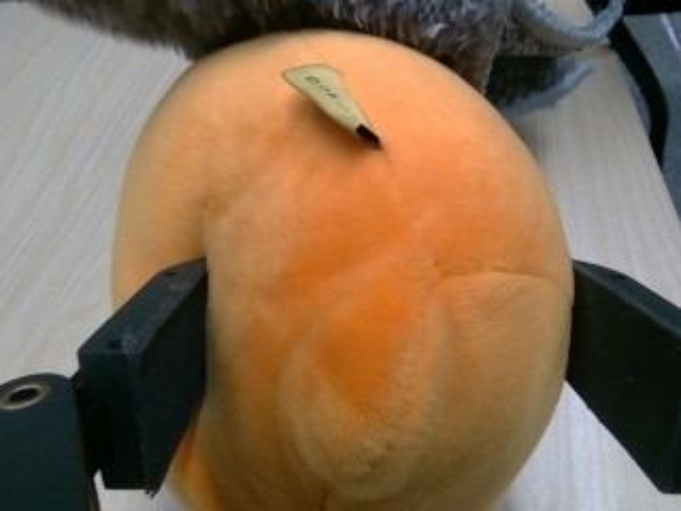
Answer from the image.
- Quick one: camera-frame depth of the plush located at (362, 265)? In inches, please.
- about 2.9 inches
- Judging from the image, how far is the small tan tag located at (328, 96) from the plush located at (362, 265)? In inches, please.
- about 1.1 inches
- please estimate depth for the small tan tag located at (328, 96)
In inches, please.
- about 2.9 inches
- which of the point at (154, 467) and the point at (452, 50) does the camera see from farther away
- the point at (452, 50)
